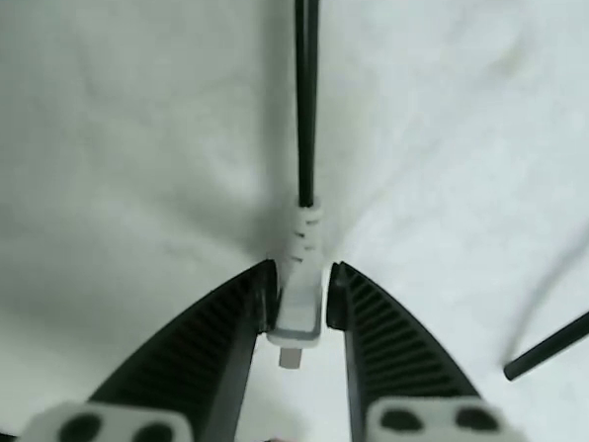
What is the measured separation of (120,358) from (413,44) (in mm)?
134

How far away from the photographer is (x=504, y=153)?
10.3cm

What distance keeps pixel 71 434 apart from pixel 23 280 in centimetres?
8.1

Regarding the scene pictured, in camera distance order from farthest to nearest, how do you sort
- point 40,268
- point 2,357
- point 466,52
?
1. point 2,357
2. point 40,268
3. point 466,52

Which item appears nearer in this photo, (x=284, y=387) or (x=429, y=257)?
(x=429, y=257)

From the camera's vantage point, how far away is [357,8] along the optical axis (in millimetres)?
87

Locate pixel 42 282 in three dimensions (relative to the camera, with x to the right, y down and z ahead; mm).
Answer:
(-75, 18, 135)

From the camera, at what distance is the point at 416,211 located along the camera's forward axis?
0.11 metres

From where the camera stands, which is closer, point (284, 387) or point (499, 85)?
point (499, 85)

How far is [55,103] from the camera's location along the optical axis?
10.2 centimetres

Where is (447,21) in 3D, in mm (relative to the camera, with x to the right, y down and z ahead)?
(30, -39, 87)

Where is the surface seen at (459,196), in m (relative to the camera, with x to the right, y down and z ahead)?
(0.041, -0.006, 0.110)

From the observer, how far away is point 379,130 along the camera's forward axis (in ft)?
0.33

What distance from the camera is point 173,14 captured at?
0.09 metres

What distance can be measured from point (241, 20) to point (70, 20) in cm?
3.5

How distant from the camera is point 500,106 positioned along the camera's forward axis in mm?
96

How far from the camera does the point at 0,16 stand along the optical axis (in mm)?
92

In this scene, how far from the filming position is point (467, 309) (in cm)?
13.2

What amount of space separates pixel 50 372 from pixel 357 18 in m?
0.15

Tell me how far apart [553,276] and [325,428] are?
10.2cm

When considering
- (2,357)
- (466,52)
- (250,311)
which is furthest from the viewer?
(2,357)

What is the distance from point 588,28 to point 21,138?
126 mm

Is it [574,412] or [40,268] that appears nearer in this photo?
[40,268]
